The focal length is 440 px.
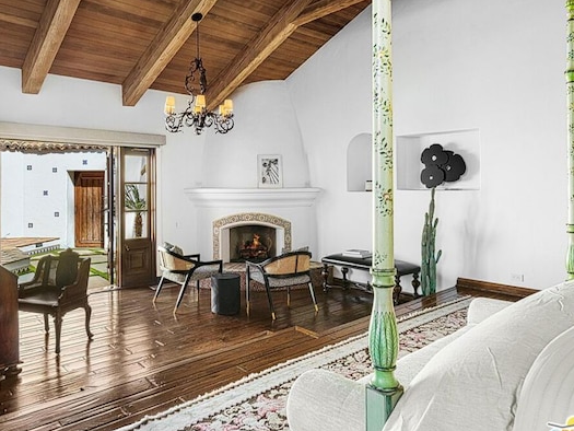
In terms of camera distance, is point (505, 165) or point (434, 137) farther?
point (434, 137)

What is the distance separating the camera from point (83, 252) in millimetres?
10339

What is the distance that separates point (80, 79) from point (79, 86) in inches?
4.1

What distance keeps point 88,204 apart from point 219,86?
6015 mm

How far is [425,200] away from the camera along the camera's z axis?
5580 mm

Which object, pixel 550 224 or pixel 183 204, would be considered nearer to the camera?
pixel 550 224

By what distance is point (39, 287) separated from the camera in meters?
4.45

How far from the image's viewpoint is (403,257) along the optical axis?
5.83 m

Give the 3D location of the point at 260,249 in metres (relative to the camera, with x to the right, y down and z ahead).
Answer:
(-0.44, 0.58, 7.48)

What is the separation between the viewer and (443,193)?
542cm

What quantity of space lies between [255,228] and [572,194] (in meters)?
5.57

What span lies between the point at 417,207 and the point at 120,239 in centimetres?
432

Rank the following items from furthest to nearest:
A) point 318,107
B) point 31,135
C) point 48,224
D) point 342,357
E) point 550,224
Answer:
point 48,224 → point 318,107 → point 31,135 → point 550,224 → point 342,357

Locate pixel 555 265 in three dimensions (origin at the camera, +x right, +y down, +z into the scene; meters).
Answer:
(2.78, 0.51, 4.51)

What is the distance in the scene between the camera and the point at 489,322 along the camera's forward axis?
1400mm

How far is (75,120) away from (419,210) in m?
4.78

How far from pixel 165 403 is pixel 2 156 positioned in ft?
31.8

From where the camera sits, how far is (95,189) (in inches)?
438

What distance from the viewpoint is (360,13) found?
6357 mm

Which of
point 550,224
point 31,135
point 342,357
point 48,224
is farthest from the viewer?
point 48,224

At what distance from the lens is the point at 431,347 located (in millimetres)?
2084

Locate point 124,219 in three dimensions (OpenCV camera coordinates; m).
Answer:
(-2.46, 0.06, 6.75)

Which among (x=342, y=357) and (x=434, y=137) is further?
(x=434, y=137)
